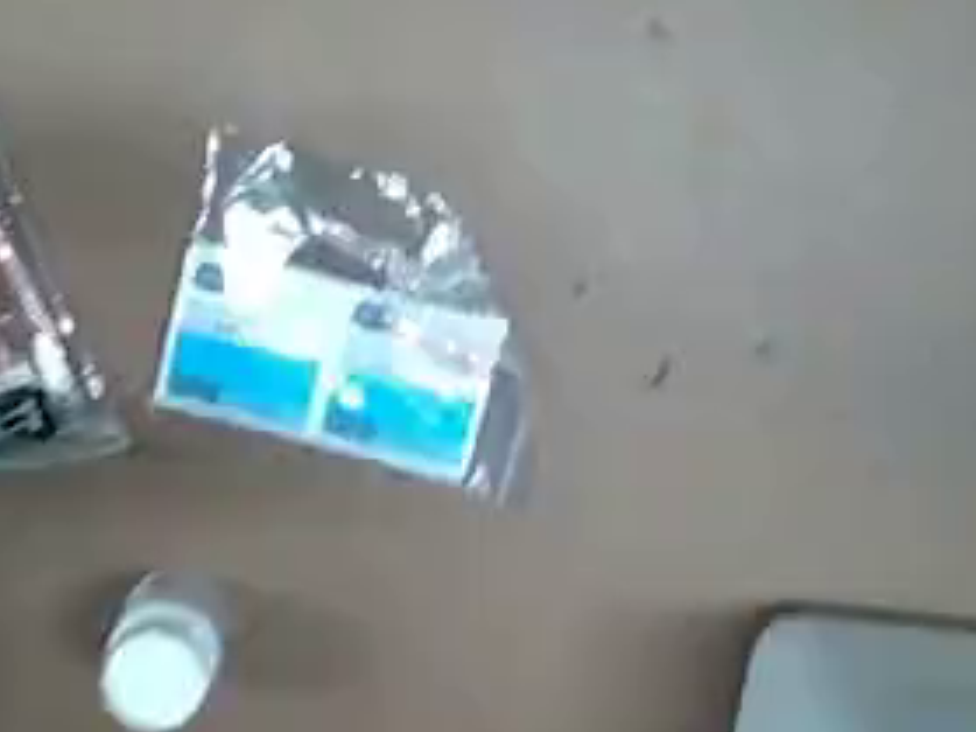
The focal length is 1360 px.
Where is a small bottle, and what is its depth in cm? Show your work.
Pixel: (166, 642)
Edge pixels: (106, 654), (222, 654)
Apparent span = 222 - 106 = 116 px
Physical span ~ 3.4 cm
Depth = focal length * physical span / apparent span = 1360 * 3.4 / 116 = 39.9 cm
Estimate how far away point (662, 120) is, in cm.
40.4
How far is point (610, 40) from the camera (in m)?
0.40
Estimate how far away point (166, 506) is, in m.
0.43
